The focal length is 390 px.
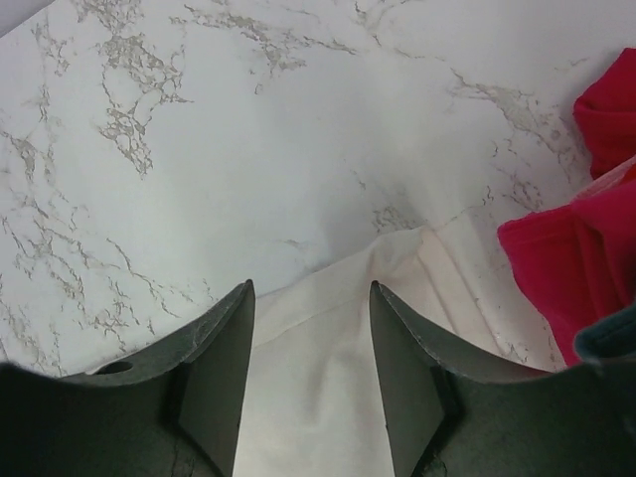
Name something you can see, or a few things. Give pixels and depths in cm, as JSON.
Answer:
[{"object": "grey-blue scrap", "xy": [612, 344], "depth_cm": 11.7}, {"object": "cream hem", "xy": [328, 338], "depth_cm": 21.2}]

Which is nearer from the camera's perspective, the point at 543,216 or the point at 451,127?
the point at 543,216

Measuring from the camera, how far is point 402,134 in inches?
8.05

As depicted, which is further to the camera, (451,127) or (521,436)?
(451,127)

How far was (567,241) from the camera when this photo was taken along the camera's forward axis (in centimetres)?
14.2

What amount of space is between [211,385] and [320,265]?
13.0cm

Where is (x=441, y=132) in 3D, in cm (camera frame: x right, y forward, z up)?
(6.5, 20.0, 5.5)

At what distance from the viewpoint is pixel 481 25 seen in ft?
0.644

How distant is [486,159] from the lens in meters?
0.195

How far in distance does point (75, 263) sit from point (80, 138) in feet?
0.270

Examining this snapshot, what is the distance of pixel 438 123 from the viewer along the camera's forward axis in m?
0.200

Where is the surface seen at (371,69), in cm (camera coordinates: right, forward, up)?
(3.0, 20.9, 9.2)

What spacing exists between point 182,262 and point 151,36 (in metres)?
0.143

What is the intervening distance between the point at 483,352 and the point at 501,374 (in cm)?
1.8

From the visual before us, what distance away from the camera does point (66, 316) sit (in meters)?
0.253

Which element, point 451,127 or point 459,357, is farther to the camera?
point 451,127

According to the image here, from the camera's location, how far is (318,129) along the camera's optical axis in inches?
8.47

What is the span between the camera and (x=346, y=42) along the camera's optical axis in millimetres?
212
